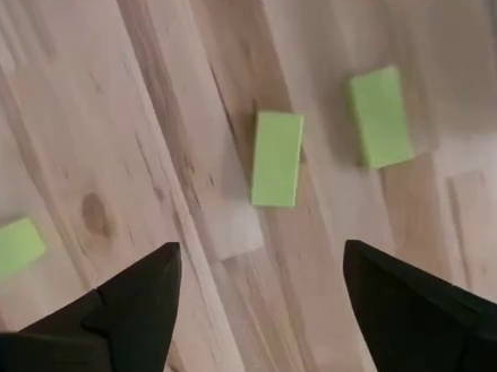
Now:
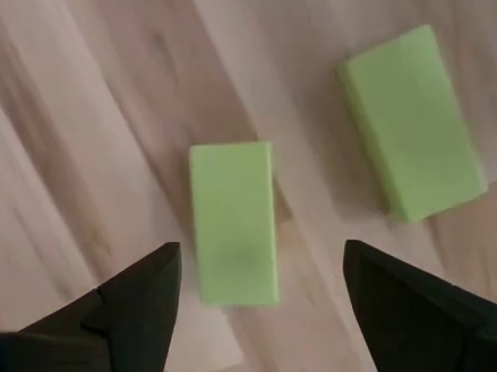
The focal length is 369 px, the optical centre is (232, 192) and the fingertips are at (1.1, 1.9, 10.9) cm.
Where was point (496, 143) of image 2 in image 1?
[422, 133]
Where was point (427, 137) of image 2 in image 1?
[386, 125]
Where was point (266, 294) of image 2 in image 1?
[289, 200]
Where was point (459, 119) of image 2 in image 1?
[403, 119]
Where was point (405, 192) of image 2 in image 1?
[371, 152]
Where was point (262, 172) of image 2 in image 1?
[297, 132]
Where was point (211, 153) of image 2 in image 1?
[269, 118]
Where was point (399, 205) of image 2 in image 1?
[366, 158]
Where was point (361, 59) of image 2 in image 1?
[359, 79]
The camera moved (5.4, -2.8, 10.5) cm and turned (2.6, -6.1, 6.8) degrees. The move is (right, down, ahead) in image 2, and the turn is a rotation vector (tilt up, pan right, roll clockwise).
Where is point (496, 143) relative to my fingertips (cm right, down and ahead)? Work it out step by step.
In image 1: (422, 133)
Lens distortion: small
Corrected for the turn = (422, 133) rotated by (-2.6, 6.1, -6.8) degrees = (465, 121)
Shift in x = 465 - 496 = -31 px
Pixels from centre = 465 - 232 = 233 px
Depth = (focal length * move right - pixels from centre * move ahead) / shift = (369 * 5.4 - 233 * 10.5) / (-31) = (1992.6 - 2446.5) / (-31) = -453.9 / (-31) = 14.6 cm
Right of the camera = (x - centre x) * depth / focal length = (496 - 232) * 14.6 / 369 = 10.4 cm
Down from the camera = (y - centre y) * depth / focal length = (143 - 192) * 14.6 / 369 = -1.9 cm
Offset = (right, down, depth) - fingertips = (10.4, -1.9, 14.6) - (1.1, 1.9, 10.9) = (9.3, -3.8, 3.7) cm
Is that point where the fingertips would close? no
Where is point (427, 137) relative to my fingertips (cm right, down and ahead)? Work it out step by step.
In image 1: (386, 125)
Lens distortion: small
Corrected for the turn = (386, 125) rotated by (-2.6, 6.1, -6.8) degrees = (424, 118)
Shift in y = 118 - 137 = -19 px
Pixels from centre = 118 - 192 = -74 px
Depth = (focal length * move down - pixels from centre * move ahead) / shift = (369 * (-2.8) - (-74) * 10.5) / (-19) = (-1033.2 - (-777)) / (-19) = -256.2 / (-19) = 13.5 cm
Right of the camera = (x - centre x) * depth / focal length = (427 - 232) * 13.5 / 369 = 7.1 cm
Down from the camera = (y - centre y) * depth / focal length = (137 - 192) * 13.5 / 369 = -2.0 cm
Offset = (right, down, depth) - fingertips = (7.1, -2.0, 13.5) - (1.1, 1.9, 10.9) = (6.0, -3.9, 2.6) cm
Is that point where the fingertips would close? no
